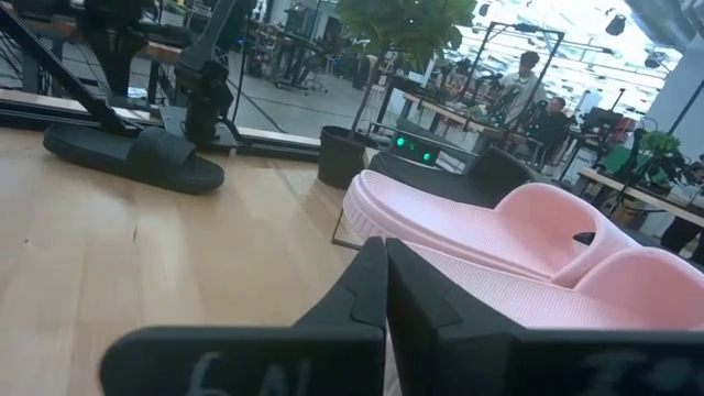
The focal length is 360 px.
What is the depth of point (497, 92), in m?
3.88
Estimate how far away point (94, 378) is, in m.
0.25
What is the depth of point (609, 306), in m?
0.19
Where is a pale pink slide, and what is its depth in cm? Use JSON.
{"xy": [514, 238], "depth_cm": 25.4}
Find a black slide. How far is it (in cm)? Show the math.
Position in the image: (155, 160)
Edge pixels: (128, 179), (141, 132)
Size in the image = sqrt((141 - 128)^2 + (179 - 132)^2) = 49 px
Actual size: about 6.7 cm
Depth = focal length * actual size / size in the image = 360 * 6.7 / 49 = 49.2 cm
